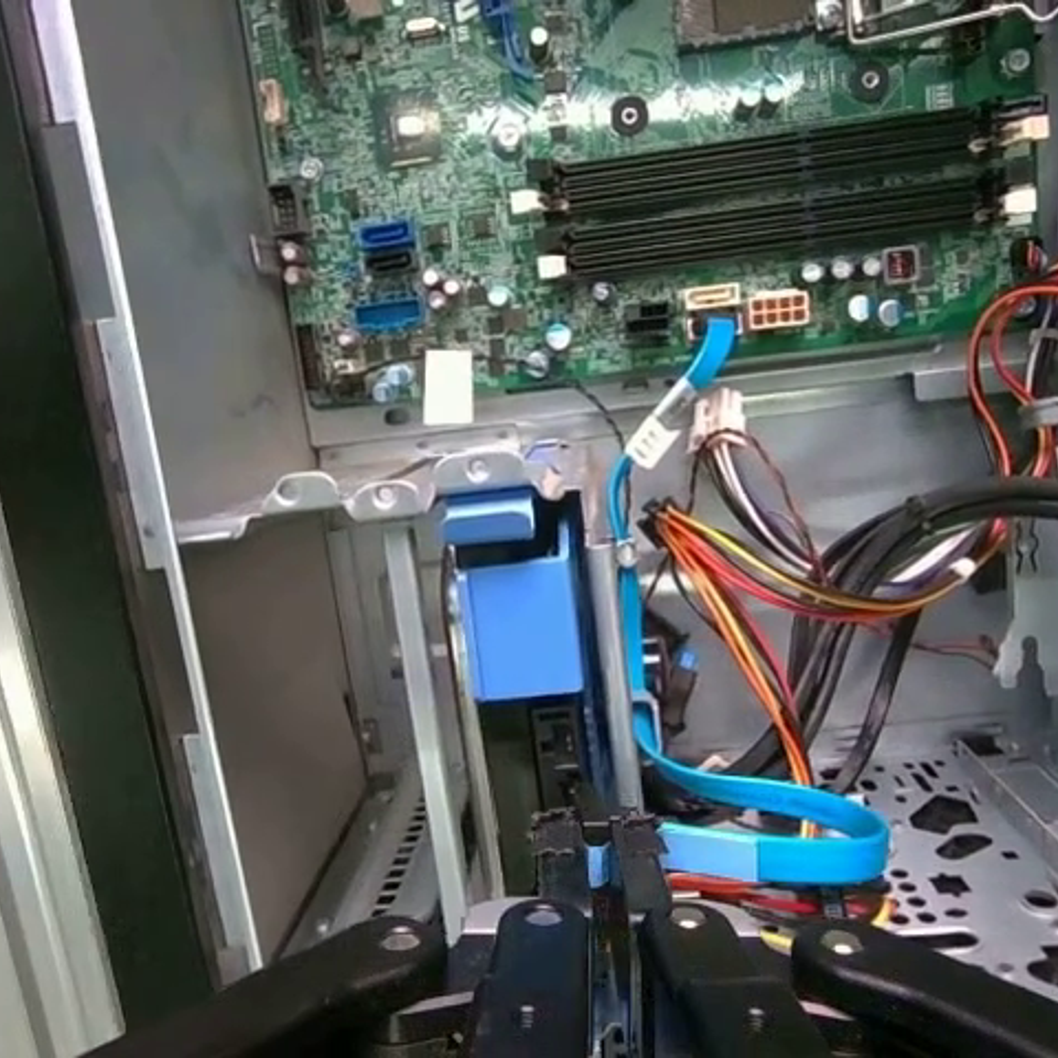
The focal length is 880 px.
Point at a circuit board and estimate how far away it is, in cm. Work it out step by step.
Location: (527, 186)
Opposite edges: (272, 202), (1034, 202)
Size in pixels = 1034 − 272 = 762 px
Physical size ≈ 23.4 cm
Distance from the camera = focal length × physical size ÷ size in pixels = 880 × 23.4 ÷ 762 = 27.0 cm
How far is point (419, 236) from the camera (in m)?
0.29
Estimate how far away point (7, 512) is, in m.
0.15
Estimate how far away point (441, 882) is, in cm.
17.9
